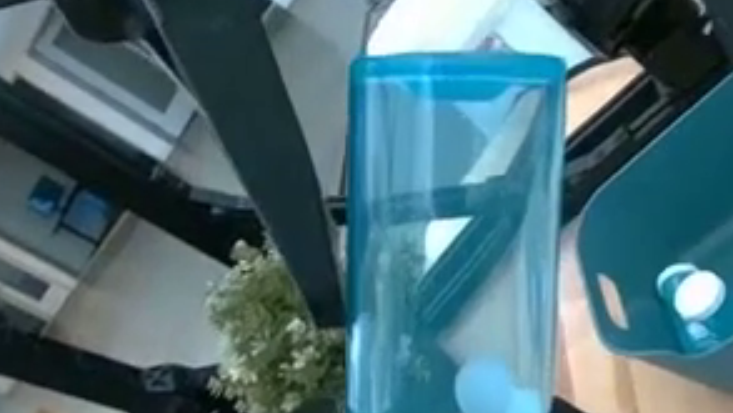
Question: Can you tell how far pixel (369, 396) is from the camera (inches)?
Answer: I'd say 3.5 in.

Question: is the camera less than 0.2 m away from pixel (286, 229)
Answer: yes

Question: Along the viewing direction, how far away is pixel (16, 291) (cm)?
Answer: Roughly 518.3 cm from the viewpoint.

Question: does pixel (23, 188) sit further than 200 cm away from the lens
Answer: yes

